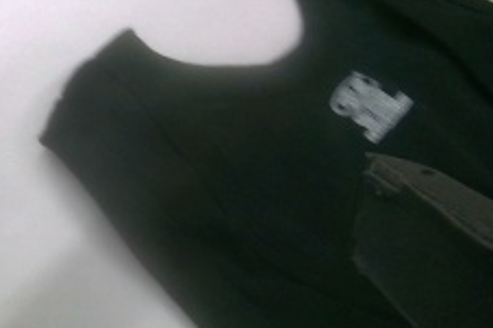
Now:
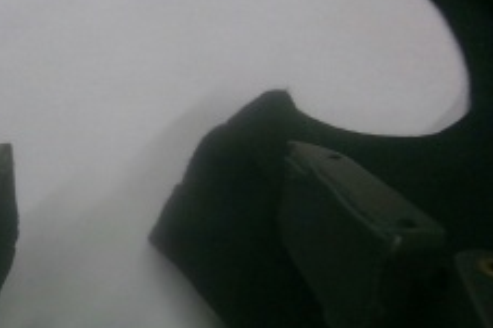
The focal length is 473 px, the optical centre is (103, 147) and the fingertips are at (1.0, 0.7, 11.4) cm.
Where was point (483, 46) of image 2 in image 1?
[318, 5]
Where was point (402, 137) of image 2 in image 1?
[241, 68]
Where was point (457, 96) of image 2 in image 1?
[291, 39]
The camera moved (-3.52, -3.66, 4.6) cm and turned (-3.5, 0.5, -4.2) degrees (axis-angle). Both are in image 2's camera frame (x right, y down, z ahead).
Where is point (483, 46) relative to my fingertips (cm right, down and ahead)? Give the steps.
In image 1: (318, 5)
Lens distortion: small
Without the rotation = (318, 5) rotated by (3.5, -0.5, 4.2) degrees = (328, -10)
Disparity in x = 328 - 483 = -155 px
Pixels from centre = 328 - 103 = 225 px
Depth = (focal length × move right - pixels from centre × move ahead) / disparity = (473 × (-3.52) - 225 × 4.6) / (-155) = (-1664.96 - 1035) / (-155) = -2699.96 / (-155) = 17.4 cm
Right of the camera = (x - centre x) × depth / focal length = (483 - 103) × 17.4 / 473 = 14.0 cm
Down from the camera = (y - centre y) × depth / focal length = (46 - 147) × 17.4 / 473 = -3.7 cm
From the fingertips = (right, down, depth) - fingertips = (14.0, -3.7, 17.4) - (1.0, 0.7, 11.4) = (13.0, -4.4, 6.0) cm
Between the fingers? no
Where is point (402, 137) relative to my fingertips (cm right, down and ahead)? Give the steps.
In image 1: (241, 68)
Lens distortion: small
Without the rotation = (241, 68) rotated by (3.5, -0.5, 4.2) degrees = (245, 49)
Disparity in x = 245 - 402 = -157 px
Pixels from centre = 245 - 103 = 142 px
Depth = (focal length × move right - pixels from centre × move ahead) / disparity = (473 × (-3.52) - 142 × 4.6) / (-157) = (-1664.96 - 653.2) / (-157) = -2318.16 / (-157) = 14.8 cm
Right of the camera = (x - centre x) × depth / focal length = (402 - 103) × 14.8 / 473 = 9.4 cm
Down from the camera = (y - centre y) × depth / focal length = (137 - 147) × 14.8 / 473 = -0.3 cm
From the fingertips = (right, down, depth) - fingertips = (9.4, -0.3, 14.8) - (1.0, 0.7, 11.4) = (8.4, -1.0, 3.4) cm
Between the fingers? no
